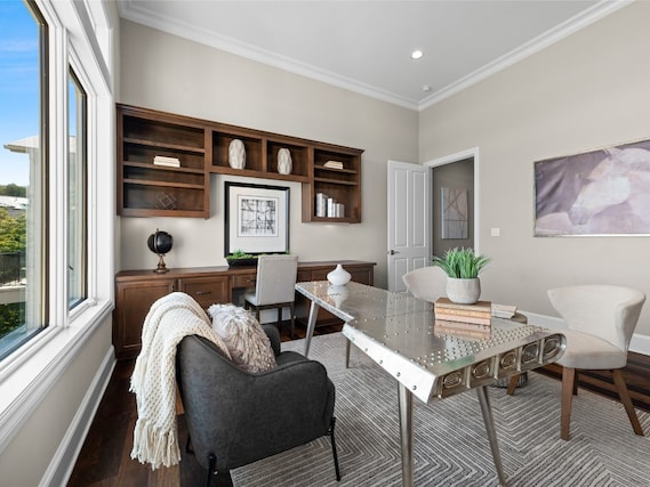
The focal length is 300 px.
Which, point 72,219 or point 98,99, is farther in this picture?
point 98,99

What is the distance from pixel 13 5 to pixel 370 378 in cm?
285

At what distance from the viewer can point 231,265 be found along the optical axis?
11.2 ft

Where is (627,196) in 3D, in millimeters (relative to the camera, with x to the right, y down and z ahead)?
(2860, -442, 2727)

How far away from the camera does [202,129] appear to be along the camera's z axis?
344 cm

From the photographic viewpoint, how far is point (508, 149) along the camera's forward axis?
3.77 meters

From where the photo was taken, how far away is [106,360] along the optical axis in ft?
7.95

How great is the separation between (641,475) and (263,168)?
3796 millimetres

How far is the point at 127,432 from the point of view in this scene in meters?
1.77

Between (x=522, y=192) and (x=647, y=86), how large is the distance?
137cm

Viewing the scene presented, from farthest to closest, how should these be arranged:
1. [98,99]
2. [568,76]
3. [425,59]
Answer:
[425,59] → [568,76] → [98,99]

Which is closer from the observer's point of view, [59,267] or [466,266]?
[466,266]

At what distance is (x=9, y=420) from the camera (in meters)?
0.93

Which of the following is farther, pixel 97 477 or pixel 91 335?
pixel 91 335

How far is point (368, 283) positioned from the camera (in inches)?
160

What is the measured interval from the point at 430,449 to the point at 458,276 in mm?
921

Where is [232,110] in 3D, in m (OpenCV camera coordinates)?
(-1.11, -1.62, 3.71)

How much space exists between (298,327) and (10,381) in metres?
2.76

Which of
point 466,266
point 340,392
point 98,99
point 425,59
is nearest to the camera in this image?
point 466,266

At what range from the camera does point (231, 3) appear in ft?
9.88

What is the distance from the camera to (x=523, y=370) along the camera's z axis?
1.10 meters

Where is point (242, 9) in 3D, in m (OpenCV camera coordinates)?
(-0.82, -2.35, 3.08)

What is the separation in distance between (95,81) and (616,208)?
4666 millimetres
